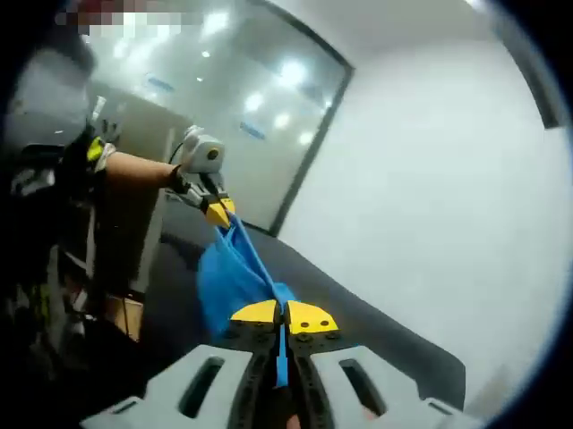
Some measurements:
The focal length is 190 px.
(1) Could you work out the distance between the spot at pixel (x=384, y=271) and the spot at pixel (x=413, y=238)?
(1) 0.348 meters
(2) 0.165 meters
Solution: (2) 0.165 meters
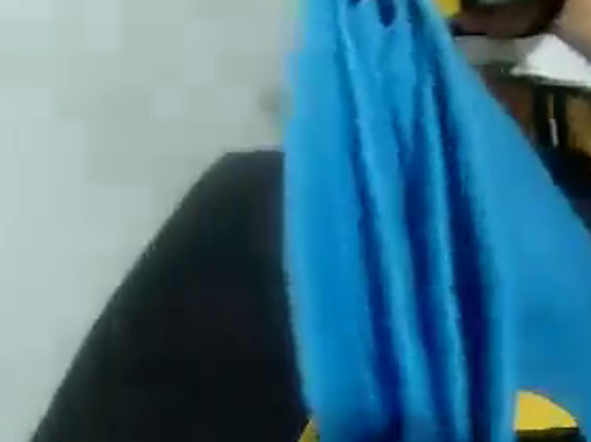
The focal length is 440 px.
(2) Could you work out the distance between the spot at pixel (x=276, y=121) and the spot at pixel (x=172, y=422)?
(1) 0.385 meters
(2) 0.754 meters
Solution: (2) 0.754 meters
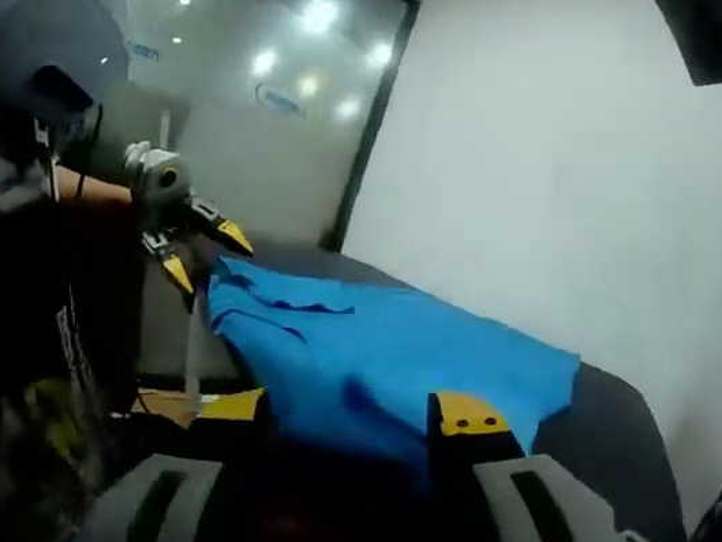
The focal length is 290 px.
(3) Could you work out the distance between the spot at pixel (x=391, y=25) and the spot at pixel (x=537, y=307)?
(1) 0.748 meters
(2) 1.499 meters
Solution: (2) 1.499 meters
